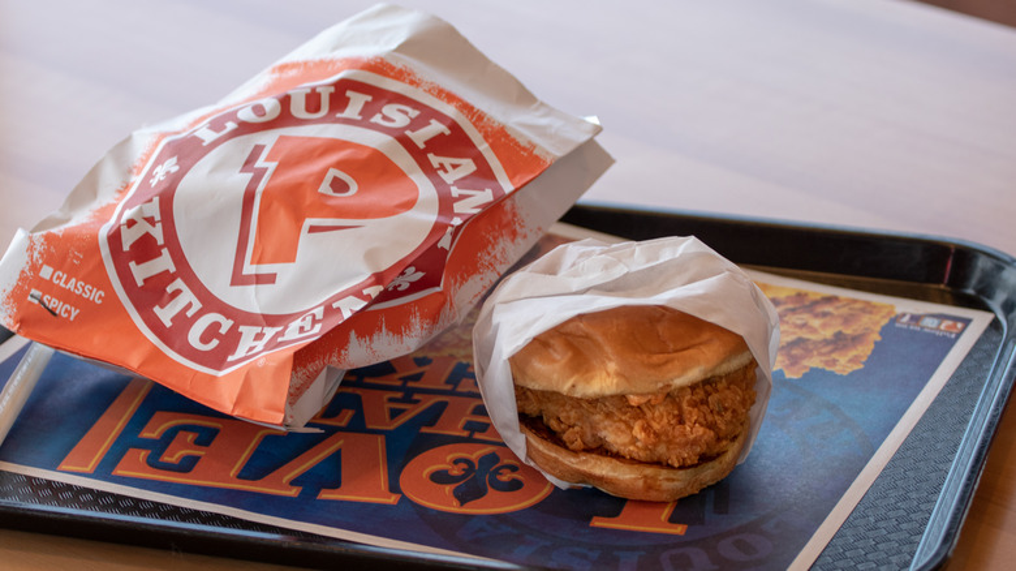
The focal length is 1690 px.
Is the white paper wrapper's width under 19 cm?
yep
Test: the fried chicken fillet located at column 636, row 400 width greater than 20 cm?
nope
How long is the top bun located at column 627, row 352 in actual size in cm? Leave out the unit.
10.1
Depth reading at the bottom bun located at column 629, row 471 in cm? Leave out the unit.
72.2
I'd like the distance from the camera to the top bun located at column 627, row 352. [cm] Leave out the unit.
71.1
